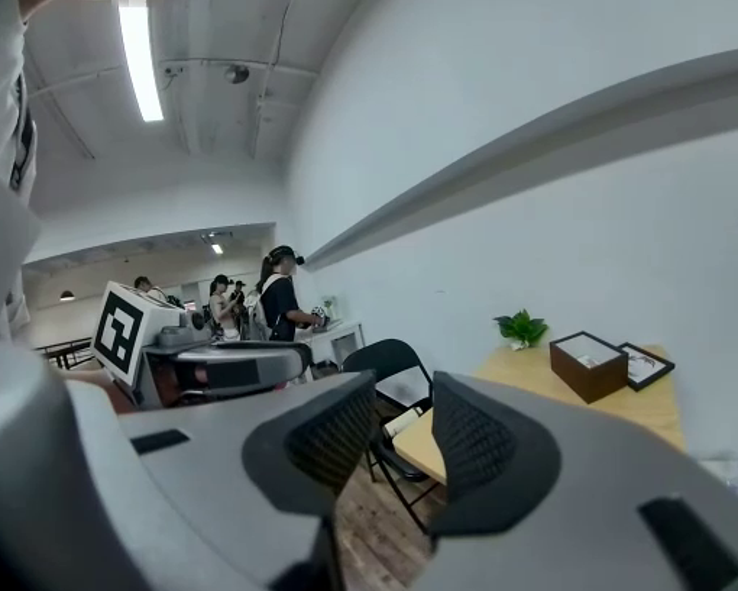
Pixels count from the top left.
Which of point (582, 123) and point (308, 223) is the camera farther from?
point (308, 223)

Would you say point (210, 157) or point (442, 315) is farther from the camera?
point (210, 157)

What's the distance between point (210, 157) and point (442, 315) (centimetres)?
approx. 359.7 centimetres

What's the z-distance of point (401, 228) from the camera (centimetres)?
approx. 123.6 centimetres

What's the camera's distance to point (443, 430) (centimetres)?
approx. 10.2 centimetres

